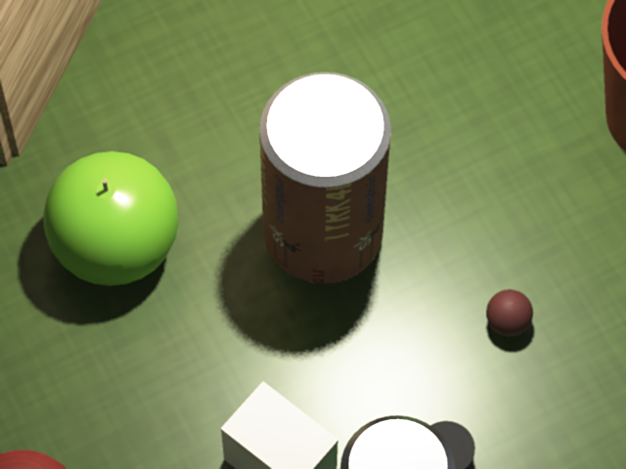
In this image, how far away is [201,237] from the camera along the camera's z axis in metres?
1.189

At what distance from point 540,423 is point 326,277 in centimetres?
13.9

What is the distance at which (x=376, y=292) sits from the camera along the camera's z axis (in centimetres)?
117.4

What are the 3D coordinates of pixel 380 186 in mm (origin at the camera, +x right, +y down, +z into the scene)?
(35, -25, 1105)

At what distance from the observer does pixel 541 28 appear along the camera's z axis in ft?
4.099

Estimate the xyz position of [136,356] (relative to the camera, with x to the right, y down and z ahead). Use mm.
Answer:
(-95, 65, 1157)

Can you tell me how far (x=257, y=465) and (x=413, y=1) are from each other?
313 mm

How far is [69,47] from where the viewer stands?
4.032 ft

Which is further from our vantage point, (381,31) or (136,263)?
(381,31)

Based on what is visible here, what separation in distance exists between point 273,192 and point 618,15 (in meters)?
0.220

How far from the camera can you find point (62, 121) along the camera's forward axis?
4.005 feet

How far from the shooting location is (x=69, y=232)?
1.127 m

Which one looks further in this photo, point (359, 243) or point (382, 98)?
point (382, 98)

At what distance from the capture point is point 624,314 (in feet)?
3.836

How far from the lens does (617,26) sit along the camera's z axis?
1.176 meters

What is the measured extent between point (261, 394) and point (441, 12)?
0.280 meters

